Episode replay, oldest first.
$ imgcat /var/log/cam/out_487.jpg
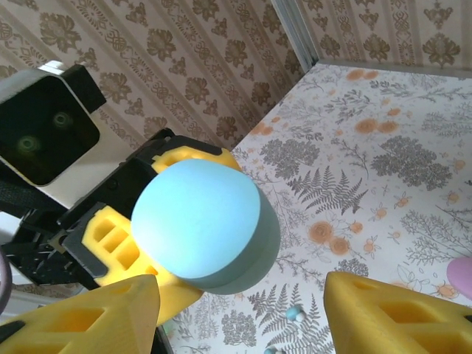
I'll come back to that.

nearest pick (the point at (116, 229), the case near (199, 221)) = the case near (199, 221)
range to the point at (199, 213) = 0.09 m
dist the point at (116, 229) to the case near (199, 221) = 0.05 m
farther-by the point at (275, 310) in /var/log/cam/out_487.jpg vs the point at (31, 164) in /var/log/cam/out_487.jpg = 0.31 m
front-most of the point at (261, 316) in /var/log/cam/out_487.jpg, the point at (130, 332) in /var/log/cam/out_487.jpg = the point at (130, 332) in /var/log/cam/out_487.jpg
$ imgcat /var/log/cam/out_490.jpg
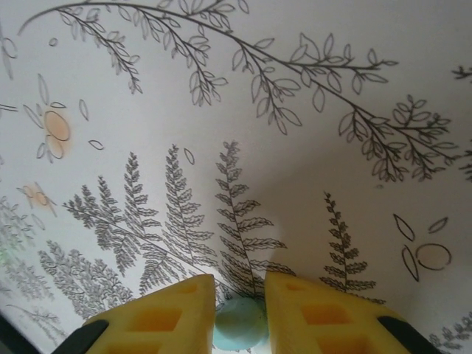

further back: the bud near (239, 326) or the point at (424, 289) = the bud near (239, 326)
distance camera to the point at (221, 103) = 0.08 m
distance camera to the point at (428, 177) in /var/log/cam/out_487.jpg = 0.44 m
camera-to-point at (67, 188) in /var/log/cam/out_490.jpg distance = 0.12 m
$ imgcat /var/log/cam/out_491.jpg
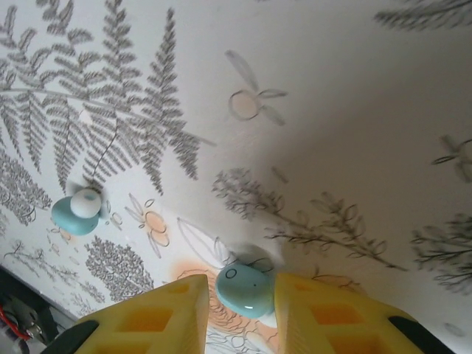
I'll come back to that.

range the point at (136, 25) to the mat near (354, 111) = 0.06 m
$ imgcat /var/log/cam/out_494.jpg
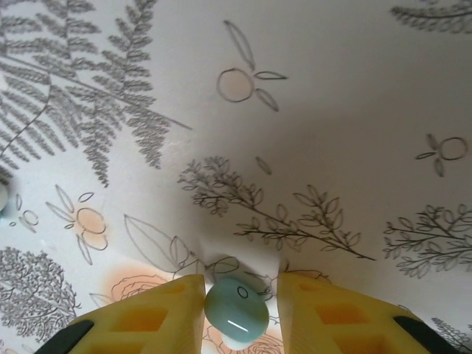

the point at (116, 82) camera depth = 0.07 m
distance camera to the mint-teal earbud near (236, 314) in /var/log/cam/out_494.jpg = 0.09 m
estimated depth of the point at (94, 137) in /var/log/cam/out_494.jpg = 0.08 m
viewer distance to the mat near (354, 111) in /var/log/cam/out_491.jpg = 0.06 m
